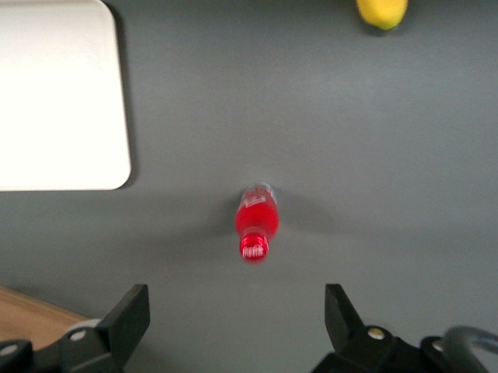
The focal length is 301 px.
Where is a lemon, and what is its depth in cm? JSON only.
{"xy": [382, 11], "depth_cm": 35.0}
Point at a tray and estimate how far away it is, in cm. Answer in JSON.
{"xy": [62, 100], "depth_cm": 43.5}
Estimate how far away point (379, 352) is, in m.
0.09
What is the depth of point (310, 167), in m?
0.44
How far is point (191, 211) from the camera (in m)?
0.46
